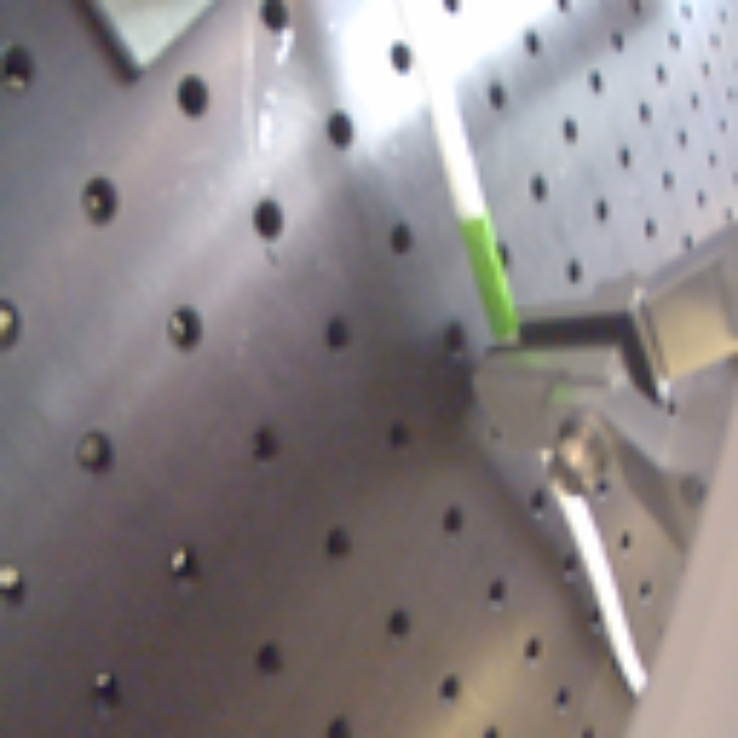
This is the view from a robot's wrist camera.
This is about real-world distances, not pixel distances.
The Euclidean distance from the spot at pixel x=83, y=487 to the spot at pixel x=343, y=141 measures 82 millimetres.
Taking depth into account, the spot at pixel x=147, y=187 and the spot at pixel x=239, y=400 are 37 millimetres apart.
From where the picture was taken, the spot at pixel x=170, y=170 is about 111 millimetres away.
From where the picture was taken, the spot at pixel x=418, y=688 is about 150 millimetres away.
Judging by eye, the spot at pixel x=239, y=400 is 121 millimetres from the camera.
